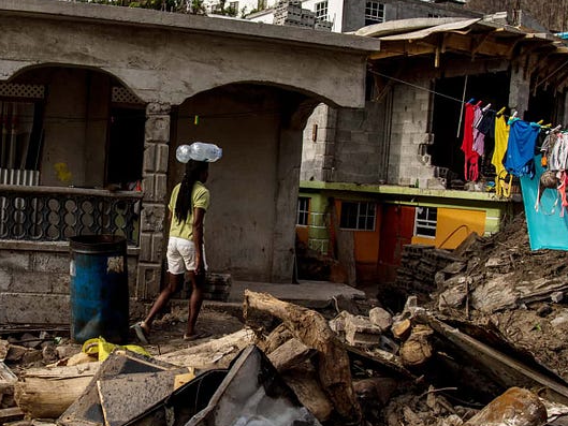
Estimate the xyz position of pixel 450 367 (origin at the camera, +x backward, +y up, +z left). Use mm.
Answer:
(-5586, -1299, -1365)

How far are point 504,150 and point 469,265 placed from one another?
2123mm

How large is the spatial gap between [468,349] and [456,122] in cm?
1527

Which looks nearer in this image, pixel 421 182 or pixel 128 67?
pixel 128 67

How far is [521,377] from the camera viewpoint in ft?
17.5

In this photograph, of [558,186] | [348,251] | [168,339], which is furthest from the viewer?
[348,251]

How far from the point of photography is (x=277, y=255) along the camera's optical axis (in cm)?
1112

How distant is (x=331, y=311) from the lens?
9.70 meters

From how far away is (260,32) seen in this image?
27.5 ft

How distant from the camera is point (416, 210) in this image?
679 inches

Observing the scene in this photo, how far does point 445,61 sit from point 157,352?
13.5m

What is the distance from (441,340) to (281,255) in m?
5.76

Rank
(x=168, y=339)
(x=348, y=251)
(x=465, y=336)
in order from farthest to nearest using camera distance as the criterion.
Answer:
1. (x=348, y=251)
2. (x=168, y=339)
3. (x=465, y=336)

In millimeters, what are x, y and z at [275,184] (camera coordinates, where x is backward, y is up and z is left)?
(-11029, 501, 175)

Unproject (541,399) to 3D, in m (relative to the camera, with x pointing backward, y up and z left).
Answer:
(-5.08, -1.40, -1.89)

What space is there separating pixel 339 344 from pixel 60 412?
221cm

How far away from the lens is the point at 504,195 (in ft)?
47.5

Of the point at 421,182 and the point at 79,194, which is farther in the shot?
the point at 421,182

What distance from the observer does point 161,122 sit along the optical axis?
8.14 m

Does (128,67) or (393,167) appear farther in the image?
(393,167)

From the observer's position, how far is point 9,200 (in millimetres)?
7761

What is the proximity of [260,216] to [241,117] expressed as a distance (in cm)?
172

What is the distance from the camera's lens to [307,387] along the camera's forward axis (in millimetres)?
4817
